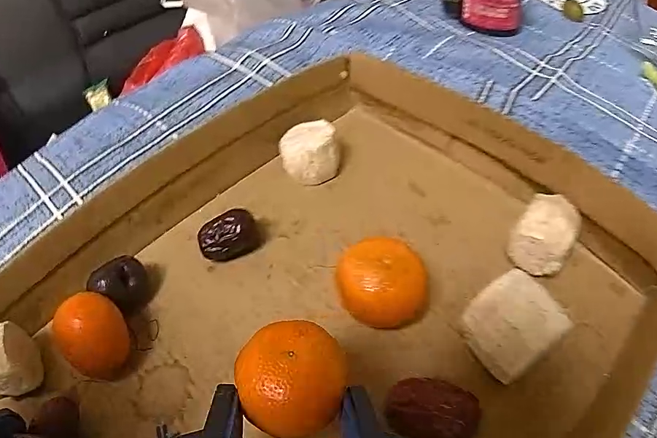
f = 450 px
**In the real world, how wide is the orange at pixel 290,369, in inches? Digits only.**
1.2

**So how far away from us is the orange at pixel 290,369 in this picture, in inches? Digits only.**
4.4

